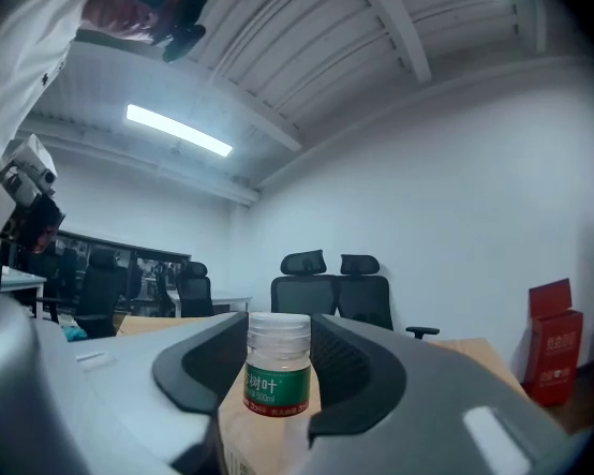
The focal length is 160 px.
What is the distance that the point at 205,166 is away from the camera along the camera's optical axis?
1963 mm

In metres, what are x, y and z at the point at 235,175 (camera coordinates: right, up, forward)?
(-0.974, 1.005, 2.386)

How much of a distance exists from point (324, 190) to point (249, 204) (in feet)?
4.36

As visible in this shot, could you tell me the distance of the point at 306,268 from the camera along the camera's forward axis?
1.15 metres

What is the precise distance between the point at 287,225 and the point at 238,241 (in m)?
0.97

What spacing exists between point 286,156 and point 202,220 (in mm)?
1578

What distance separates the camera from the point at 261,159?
2.17 metres

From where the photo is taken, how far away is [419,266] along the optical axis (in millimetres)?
1044

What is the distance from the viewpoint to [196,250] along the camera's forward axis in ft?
6.93

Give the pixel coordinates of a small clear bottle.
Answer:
(277, 386)

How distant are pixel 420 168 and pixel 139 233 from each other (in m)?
3.12

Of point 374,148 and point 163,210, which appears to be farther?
point 163,210

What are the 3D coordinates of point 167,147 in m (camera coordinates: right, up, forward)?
(-1.650, 1.194, 1.570)

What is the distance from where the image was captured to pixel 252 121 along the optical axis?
1.38 meters

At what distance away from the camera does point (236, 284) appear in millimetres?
2313

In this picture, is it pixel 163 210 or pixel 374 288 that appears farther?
pixel 163 210

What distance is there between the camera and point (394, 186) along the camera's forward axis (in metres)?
1.23

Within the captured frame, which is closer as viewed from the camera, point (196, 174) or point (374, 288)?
point (374, 288)
